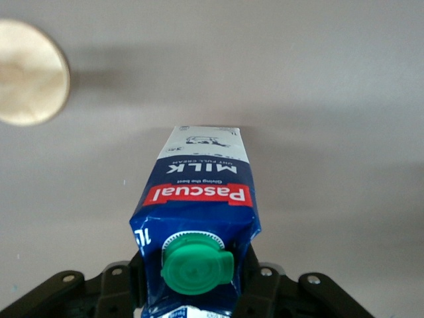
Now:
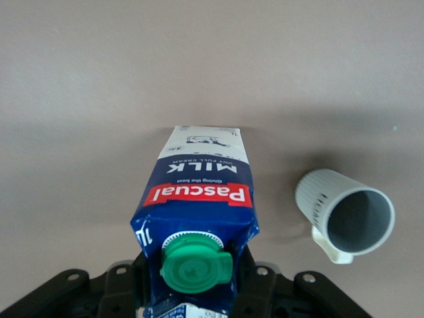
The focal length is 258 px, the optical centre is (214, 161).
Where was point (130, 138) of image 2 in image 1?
[343, 145]
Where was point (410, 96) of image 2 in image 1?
out of view
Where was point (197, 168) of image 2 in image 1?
moved
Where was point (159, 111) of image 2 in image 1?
[373, 120]
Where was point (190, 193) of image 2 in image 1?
moved
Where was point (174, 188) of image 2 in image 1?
moved
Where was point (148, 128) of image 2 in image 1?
[360, 136]
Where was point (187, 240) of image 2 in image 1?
moved
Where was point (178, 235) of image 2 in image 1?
moved
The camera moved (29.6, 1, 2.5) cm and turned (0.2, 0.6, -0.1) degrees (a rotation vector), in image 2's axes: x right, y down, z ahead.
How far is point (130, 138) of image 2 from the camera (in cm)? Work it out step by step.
Match in image 1: (343, 145)
Lens distortion: small
Without the rotation = (343, 145) rotated by (-0.2, -0.6, 0.1) degrees = (340, 146)
Parallax in x = 340 − 130 = 210 px
Pixels from centre = 340 − 214 = 126 px
Depth = (focal length × move right − pixels from centre × move ahead) / parallax = (258 × 29.6 − 126 × 2.5) / 210 = (7636.8 − 315) / 210 = 7321.8 / 210 = 34.9 cm
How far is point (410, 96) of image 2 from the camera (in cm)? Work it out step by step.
Match in image 1: out of view, so can't triangulate
Depth ≈ 35.3 cm
